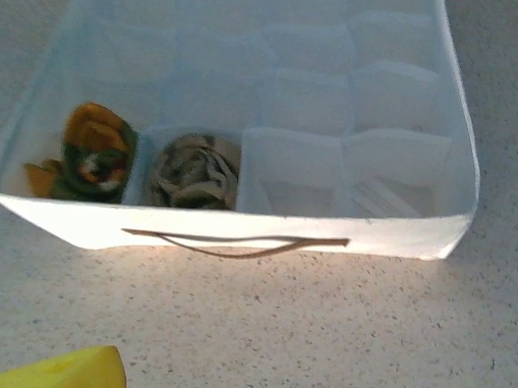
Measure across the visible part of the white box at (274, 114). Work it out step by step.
Actual size ≈ 32.6 cm
Endpoints: (13, 114), (468, 114)
Size in the image = 468 - 13 = 455 px
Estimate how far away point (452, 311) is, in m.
0.319
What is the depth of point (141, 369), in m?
0.313
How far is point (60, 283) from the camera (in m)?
0.347
